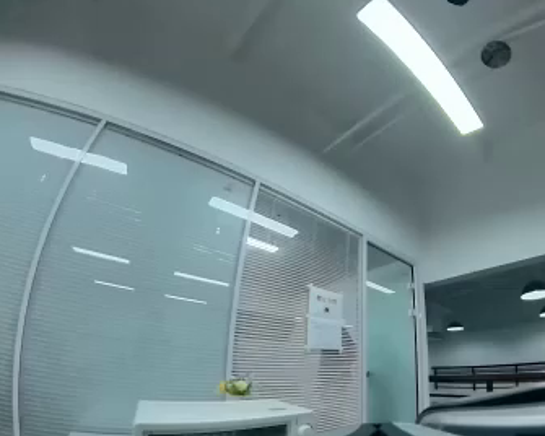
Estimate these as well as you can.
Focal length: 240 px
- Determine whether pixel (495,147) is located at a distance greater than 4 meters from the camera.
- Nope.
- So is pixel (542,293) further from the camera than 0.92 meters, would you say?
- Yep.
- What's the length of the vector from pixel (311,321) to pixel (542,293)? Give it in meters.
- 3.41 meters or so.
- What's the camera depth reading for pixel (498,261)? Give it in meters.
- That's 1.75 meters.
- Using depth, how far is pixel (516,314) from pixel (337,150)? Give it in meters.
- It's about 4.42 meters.
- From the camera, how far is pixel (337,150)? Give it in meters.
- Pixel (337,150) sits about 2.50 meters away.
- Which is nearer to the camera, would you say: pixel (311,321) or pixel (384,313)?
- That's pixel (311,321).
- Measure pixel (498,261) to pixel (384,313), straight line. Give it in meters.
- I get 1.35 meters.
